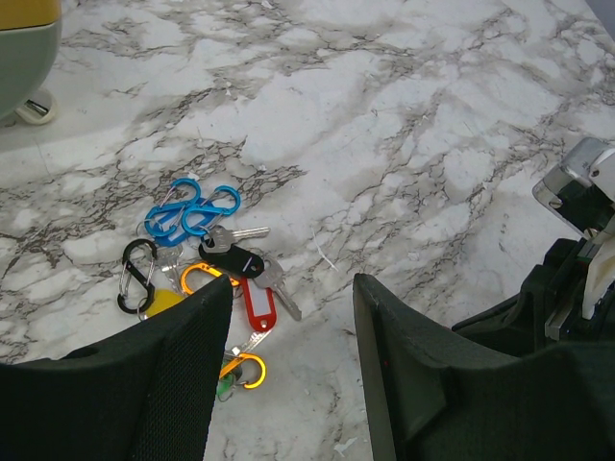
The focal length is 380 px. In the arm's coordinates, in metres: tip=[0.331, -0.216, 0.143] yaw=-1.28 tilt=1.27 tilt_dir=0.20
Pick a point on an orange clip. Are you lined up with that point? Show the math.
Orange clip: pixel (199, 266)
Going straight down, the gripper lands at: (246, 327)
Offset right in the image ≈ -0.035 m
Offset up in the image ≈ 0.040 m
Image right, in the arm's axes = (cos(yaw), sin(yaw)) = (cos(-1.28), sin(-1.28)) = (0.287, -0.958)
Image up, in the arm's axes = (-sin(yaw), cos(yaw)) = (0.958, 0.287)
Move = offset right × image right + offset up × image up = -0.035 × (0.287, -0.958) + 0.040 × (0.958, 0.287) = (0.028, 0.045) m
New position = tip + move = (0.331, -0.216) + (0.028, 0.045) = (0.359, -0.171) m
Distance to move = √(0.028² + 0.045²) = 0.053 m
Lined up (within 0.02 m)? 0.053 ≥ 0.02, so no
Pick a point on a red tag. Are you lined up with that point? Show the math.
Red tag: pixel (259, 298)
Going straight down, the gripper lands at: (246, 327)
Offset right in the image ≈ 0.008 m
Offset up in the image ≈ 0.021 m
Image right, in the arm's axes = (cos(yaw), sin(yaw)) = (cos(-1.28), sin(-1.28)) = (0.287, -0.958)
Image up, in the arm's axes = (-sin(yaw), cos(yaw)) = (0.958, 0.287)
Move = offset right × image right + offset up × image up = 0.008 × (0.287, -0.958) + 0.021 × (0.958, 0.287) = (0.022, -0.002) m
New position = tip + move = (0.331, -0.216) + (0.022, -0.002) = (0.353, -0.218) m
Distance to move = √(0.022² + (-0.002)²) = 0.022 m
Lined up (within 0.02 m)? 0.022 ≥ 0.02, so no
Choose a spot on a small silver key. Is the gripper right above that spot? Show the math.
Small silver key: pixel (221, 240)
Going straight down, the gripper lands at: (246, 327)
Offset right in the image ≈ -0.023 m
Offset up in the image ≈ 0.060 m
Image right, in the arm's axes = (cos(yaw), sin(yaw)) = (cos(-1.28), sin(-1.28)) = (0.287, -0.958)
Image up, in the arm's axes = (-sin(yaw), cos(yaw)) = (0.958, 0.287)
Move = offset right × image right + offset up × image up = -0.023 × (0.287, -0.958) + 0.060 × (0.958, 0.287) = (0.051, 0.039) m
New position = tip + move = (0.331, -0.216) + (0.051, 0.039) = (0.382, -0.177) m
Distance to move = √(0.051² + 0.039²) = 0.064 m
Lined up (within 0.02 m)? 0.064 ≥ 0.02, so no
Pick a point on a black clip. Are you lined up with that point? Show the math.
Black clip: pixel (144, 280)
Going straight down, the gripper lands at: (246, 327)
Offset right in the image ≈ -0.070 m
Offset up in the image ≈ 0.027 m
Image right, in the arm's axes = (cos(yaw), sin(yaw)) = (cos(-1.28), sin(-1.28)) = (0.287, -0.958)
Image up, in the arm's axes = (-sin(yaw), cos(yaw)) = (0.958, 0.287)
Move = offset right × image right + offset up × image up = -0.070 × (0.287, -0.958) + 0.027 × (0.958, 0.287) = (0.006, 0.075) m
New position = tip + move = (0.331, -0.216) + (0.006, 0.075) = (0.337, -0.141) m
Distance to move = √(0.006² + 0.075²) = 0.075 m
Lined up (within 0.02 m)? 0.075 ≥ 0.02, so no
